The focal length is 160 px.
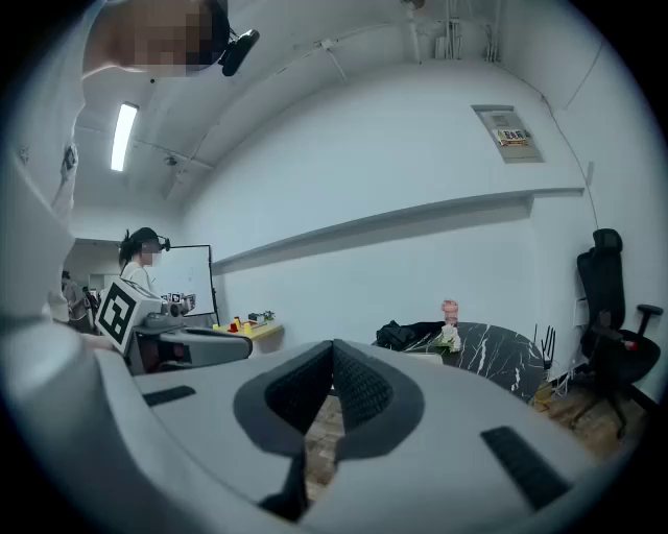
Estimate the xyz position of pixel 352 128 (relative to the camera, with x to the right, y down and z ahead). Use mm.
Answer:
(142, -1048, 986)

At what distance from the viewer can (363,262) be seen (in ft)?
3.608

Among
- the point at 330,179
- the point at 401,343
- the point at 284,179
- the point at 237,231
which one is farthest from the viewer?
the point at 237,231

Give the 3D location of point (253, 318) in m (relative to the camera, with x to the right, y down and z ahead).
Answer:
(-0.774, 0.518, 1.375)

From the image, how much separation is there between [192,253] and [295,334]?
170.2cm

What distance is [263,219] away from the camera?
1.352 metres

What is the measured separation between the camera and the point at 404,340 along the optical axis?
688 millimetres

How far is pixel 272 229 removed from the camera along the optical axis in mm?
1293

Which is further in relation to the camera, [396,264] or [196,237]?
[196,237]

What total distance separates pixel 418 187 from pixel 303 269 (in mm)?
1037

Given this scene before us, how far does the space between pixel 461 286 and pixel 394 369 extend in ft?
3.592

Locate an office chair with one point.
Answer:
(616,335)

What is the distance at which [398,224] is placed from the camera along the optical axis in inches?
39.29

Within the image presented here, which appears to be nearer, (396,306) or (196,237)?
(396,306)

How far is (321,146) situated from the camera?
1.097m

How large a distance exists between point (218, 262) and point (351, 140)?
2.008 m

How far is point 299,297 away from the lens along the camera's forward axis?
134.0cm

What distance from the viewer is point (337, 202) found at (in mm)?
1033
